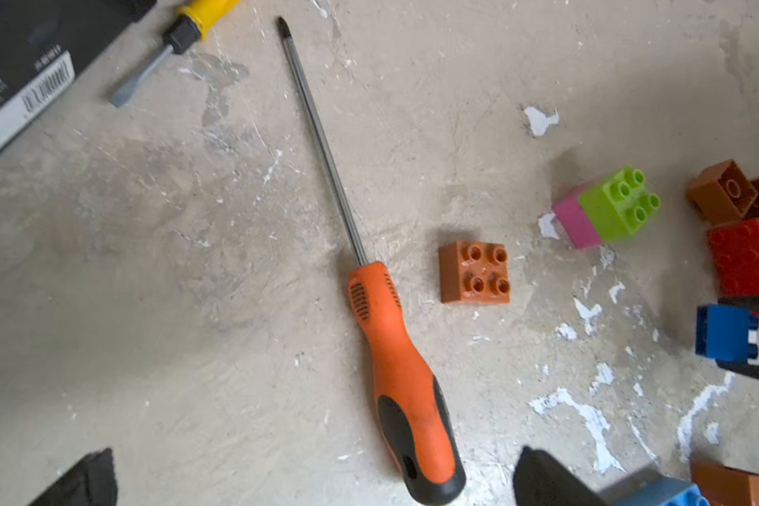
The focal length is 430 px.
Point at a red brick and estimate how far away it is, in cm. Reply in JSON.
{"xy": [745, 257], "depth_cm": 30.0}
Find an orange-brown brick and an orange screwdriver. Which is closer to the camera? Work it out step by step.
Orange-brown brick: pixel (473, 271), depth ≈ 23.7 cm
Orange screwdriver: pixel (403, 377), depth ≈ 20.2 cm
Compare the depths: 20.2 < 23.7
Answer: orange screwdriver
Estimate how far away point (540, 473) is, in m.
0.088
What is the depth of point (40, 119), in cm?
20.8
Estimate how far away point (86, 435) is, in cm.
18.4
